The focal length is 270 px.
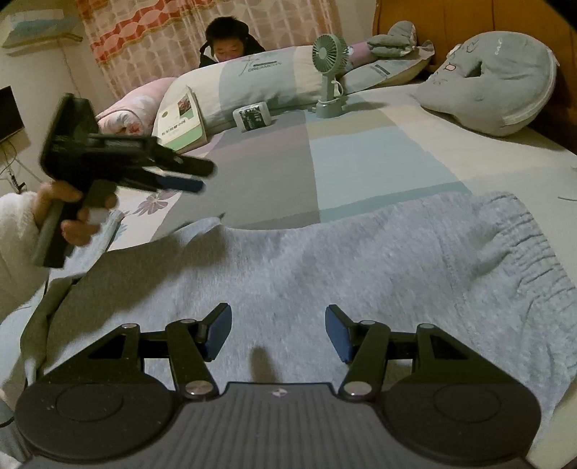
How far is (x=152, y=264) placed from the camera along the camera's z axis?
0.886 ft

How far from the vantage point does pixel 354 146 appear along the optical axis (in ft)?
1.31

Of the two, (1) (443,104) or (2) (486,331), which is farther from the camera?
(1) (443,104)

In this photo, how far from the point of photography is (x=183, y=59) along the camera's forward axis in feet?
6.24

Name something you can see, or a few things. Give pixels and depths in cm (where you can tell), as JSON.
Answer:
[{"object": "person", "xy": [231, 40], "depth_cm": 95.7}, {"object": "grey cushion", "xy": [498, 83]}, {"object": "book", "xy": [180, 123], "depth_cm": 73.0}, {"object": "long pillow", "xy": [259, 79], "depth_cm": 67.6}, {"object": "green desk fan", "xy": [330, 72], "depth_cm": 50.7}, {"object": "small tissue pack", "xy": [252, 115], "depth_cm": 62.1}]

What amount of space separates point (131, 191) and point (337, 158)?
517 mm

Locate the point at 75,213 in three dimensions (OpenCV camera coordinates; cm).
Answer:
(-19.0, -3.3, 19.5)

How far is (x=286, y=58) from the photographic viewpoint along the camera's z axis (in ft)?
2.22

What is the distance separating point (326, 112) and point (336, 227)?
1.514 ft

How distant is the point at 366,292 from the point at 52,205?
0.28 metres

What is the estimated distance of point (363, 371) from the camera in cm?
6.5

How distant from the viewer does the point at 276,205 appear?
1.062ft

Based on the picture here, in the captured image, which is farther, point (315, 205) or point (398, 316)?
point (315, 205)

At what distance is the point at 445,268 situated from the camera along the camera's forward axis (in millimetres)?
151

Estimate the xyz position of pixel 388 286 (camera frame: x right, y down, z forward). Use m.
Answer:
(0.072, 0.025, 0.167)

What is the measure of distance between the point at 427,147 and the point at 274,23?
2.26 metres

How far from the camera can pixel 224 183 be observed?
427 millimetres

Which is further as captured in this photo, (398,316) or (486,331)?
(398,316)
